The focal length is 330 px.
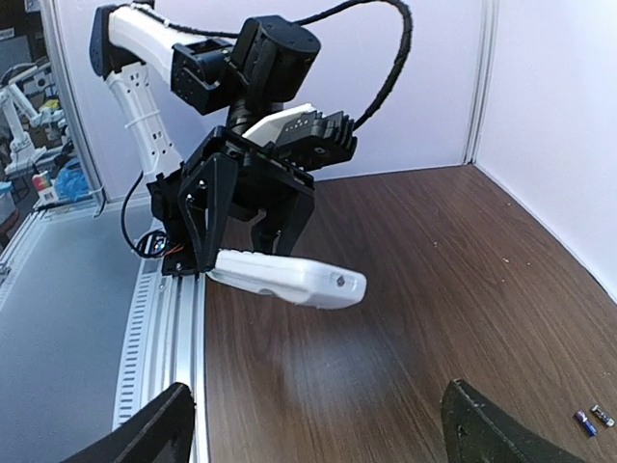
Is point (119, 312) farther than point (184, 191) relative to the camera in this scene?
Yes

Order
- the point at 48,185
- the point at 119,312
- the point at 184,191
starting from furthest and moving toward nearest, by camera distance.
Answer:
1. the point at 48,185
2. the point at 119,312
3. the point at 184,191

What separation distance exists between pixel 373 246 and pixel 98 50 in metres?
0.559

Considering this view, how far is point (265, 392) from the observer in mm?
365

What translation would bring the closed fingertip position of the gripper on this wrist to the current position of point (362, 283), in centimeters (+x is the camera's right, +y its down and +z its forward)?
(2.4, -2.7, 7.4)

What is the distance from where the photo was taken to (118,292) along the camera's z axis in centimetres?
49.0

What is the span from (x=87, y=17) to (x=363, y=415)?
2.809 feet

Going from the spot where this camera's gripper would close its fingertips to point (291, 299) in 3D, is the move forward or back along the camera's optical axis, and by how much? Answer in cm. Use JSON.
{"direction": "forward", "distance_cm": 7.2}

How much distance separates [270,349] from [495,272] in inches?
15.58

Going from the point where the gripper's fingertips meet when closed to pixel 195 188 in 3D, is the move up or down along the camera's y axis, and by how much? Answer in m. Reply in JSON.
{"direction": "up", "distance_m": 0.085}

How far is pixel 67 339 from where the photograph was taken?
0.405 m

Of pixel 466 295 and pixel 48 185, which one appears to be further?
pixel 48 185

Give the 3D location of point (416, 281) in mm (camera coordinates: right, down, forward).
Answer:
(167, 83, 505)

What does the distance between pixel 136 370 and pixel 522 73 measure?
963 millimetres

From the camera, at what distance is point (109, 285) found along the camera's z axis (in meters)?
0.503

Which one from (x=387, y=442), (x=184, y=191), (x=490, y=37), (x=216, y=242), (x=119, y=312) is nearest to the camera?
(x=216, y=242)

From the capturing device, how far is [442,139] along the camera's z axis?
83.8 centimetres

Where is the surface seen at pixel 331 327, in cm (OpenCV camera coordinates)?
(2.5, 13.6, 44.3)

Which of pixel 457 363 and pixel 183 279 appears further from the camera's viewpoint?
pixel 183 279

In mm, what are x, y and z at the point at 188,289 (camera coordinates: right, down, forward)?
(-202, 98, 501)

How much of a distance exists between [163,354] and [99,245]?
33.9cm

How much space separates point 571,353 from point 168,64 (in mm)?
664

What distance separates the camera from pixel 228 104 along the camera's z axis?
31.0cm

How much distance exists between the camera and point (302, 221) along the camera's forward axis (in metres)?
0.261

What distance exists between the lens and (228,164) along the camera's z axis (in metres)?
0.220

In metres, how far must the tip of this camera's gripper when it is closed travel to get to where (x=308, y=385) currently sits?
0.313

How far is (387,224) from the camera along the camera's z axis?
625mm
